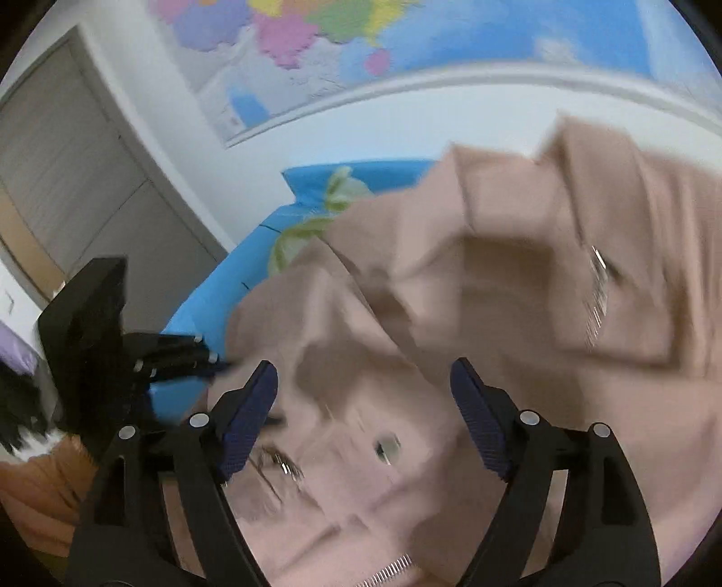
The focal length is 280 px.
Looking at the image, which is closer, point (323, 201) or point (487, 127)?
point (487, 127)

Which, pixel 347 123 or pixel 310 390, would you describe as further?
pixel 347 123

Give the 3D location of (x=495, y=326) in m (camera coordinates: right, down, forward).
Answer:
(0.100, 0.024, 0.189)

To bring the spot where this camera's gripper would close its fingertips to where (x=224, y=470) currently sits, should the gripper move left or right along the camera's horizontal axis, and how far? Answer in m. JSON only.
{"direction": "left", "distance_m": 0.038}

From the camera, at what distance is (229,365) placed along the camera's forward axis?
212mm

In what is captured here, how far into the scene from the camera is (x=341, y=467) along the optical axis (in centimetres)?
16.8

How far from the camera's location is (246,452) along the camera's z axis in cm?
7.4

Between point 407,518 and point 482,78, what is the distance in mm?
357

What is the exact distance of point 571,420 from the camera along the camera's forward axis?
0.123 m

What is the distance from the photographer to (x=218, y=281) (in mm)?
391

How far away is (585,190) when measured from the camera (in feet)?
0.454

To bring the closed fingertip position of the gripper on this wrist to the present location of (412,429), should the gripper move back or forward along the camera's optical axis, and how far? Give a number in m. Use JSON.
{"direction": "forward", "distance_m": 0.036}

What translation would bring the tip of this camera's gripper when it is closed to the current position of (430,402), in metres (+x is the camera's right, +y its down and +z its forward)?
(0.046, 0.036, 0.042)

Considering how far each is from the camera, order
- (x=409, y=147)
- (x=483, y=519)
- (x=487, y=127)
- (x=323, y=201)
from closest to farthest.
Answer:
(x=483, y=519) → (x=487, y=127) → (x=409, y=147) → (x=323, y=201)

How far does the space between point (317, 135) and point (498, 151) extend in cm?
27.4

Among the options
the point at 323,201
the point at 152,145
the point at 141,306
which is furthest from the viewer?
the point at 141,306

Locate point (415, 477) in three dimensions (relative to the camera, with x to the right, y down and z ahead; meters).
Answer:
(0.036, 0.121, 0.153)

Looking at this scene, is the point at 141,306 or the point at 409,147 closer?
the point at 409,147

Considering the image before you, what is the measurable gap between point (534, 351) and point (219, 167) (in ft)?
2.801

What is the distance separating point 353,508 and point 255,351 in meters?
0.143

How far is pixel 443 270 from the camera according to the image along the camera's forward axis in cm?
24.0

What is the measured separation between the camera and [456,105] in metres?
0.224

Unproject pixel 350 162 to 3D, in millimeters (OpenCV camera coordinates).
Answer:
(-14, -194, 384)

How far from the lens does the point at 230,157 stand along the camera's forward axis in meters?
0.600

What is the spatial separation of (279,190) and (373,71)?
408 millimetres

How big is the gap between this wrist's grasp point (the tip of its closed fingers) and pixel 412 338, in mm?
95

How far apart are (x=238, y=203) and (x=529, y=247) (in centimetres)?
87.2
